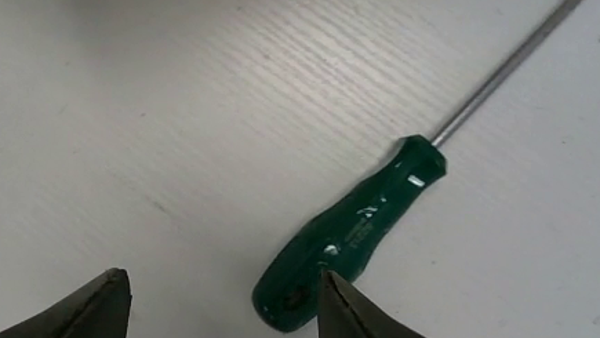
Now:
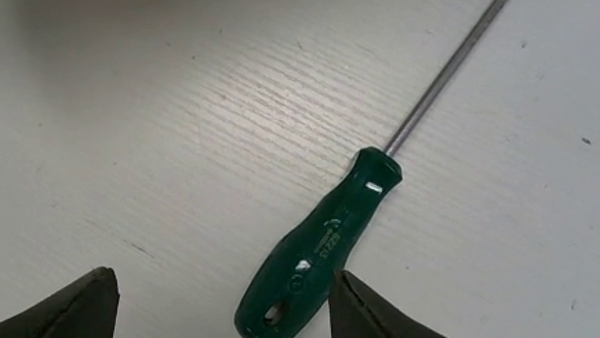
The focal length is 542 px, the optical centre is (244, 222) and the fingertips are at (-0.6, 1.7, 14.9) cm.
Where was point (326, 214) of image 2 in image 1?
[361, 201]
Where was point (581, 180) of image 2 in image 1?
out of view
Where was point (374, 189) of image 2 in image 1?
[416, 184]
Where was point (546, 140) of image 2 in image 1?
out of view
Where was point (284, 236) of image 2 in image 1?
[314, 217]
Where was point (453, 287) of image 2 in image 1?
[477, 288]
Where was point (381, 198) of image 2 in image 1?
[420, 191]
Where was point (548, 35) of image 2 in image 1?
out of view
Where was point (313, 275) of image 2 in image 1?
[339, 262]
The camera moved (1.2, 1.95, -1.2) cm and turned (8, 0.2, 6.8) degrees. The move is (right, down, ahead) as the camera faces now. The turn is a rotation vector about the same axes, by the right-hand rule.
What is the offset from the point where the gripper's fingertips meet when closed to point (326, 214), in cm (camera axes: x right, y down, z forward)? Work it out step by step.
Match in image 1: (361, 201)
Lens distortion: small
With the camera's turn undone = (361, 201) rotated by (-8, -0.2, -6.8) degrees = (361, 263)
Parallax in y = 263 - 214 = 49 px
Pixels from centre = 263 - 222 = 41 px
Depth = (focal length * move down - pixels from centre * move ahead) / parallax = (542 * 1.95 - 41 * (-1.2)) / 49 = (1056.9 - (-49.2)) / 49 = 1106.1 / 49 = 22.6 cm
Right of the camera = (x - centre x) * depth / focal length = (326 - 244) * 22.6 / 542 = 3.4 cm
Down from the camera = (y - centre y) * depth / focal length = (214 - 222) * 22.6 / 542 = -0.3 cm
Offset = (right, down, depth) - fingertips = (3.4, -0.3, 22.6) - (-0.6, 1.7, 14.9) = (4.0, -2.0, 7.7) cm
If I closed now, would that point be between the fingertips? no
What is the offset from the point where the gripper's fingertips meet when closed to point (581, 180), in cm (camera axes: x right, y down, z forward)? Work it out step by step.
Match in image 1: out of view, so can't triangulate
Depth by eye: about 23.9 cm
Right of the camera = (x - centre x) * depth / focal length = (581 - 244) * 23.9 / 542 = 14.9 cm
Down from the camera = (y - centre y) * depth / focal length = (180 - 222) * 23.9 / 542 = -1.9 cm
Offset = (right, down, depth) - fingertips = (14.9, -1.9, 23.9) - (-0.6, 1.7, 14.9) = (15.5, -3.6, 9.0) cm
If I closed now, would that point be between the fingertips? no
